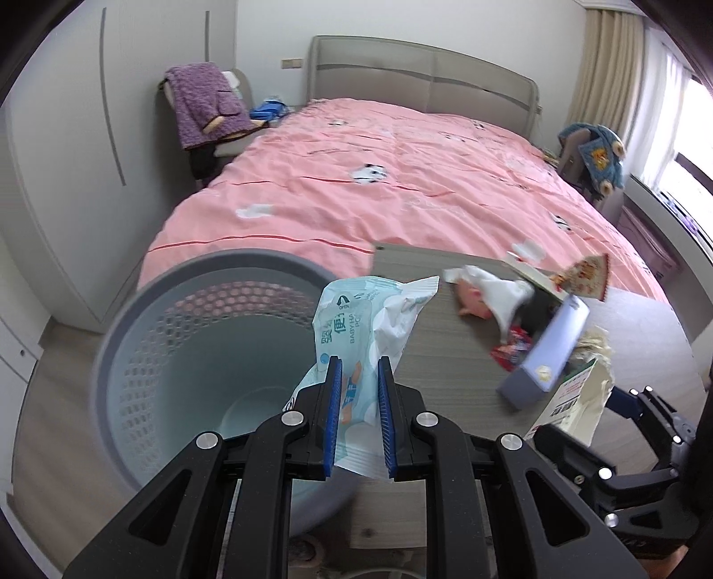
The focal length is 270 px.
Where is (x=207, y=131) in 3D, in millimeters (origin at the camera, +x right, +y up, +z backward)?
(-708, 814, -957)

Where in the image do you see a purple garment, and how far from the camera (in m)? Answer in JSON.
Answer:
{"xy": [209, 106], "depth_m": 0.884}

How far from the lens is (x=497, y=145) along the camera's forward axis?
1.242 m

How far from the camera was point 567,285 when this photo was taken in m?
0.241

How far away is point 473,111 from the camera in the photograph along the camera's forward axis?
163.5 cm

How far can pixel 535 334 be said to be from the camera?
0.219 metres

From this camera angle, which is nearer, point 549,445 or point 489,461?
point 489,461

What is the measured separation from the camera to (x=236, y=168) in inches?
26.42

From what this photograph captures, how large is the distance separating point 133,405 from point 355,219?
1.478 ft

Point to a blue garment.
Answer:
(597, 151)

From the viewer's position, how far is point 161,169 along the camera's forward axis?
1083 millimetres

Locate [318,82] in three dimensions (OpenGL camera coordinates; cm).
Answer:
(-30.0, 168.1, -156.0)

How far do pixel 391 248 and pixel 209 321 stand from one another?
0.238 metres

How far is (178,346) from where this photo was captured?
0.274 m

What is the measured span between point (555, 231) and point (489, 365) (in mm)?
546

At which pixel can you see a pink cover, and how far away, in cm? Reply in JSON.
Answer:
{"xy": [401, 178], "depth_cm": 63.4}

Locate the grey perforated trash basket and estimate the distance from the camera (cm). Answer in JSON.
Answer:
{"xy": [147, 321], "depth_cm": 22.4}

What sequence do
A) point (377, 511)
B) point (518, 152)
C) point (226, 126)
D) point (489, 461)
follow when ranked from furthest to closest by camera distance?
point (518, 152)
point (226, 126)
point (377, 511)
point (489, 461)

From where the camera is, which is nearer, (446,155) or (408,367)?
(408,367)

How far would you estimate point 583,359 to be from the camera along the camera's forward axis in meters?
0.201

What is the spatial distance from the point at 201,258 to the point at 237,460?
0.806ft
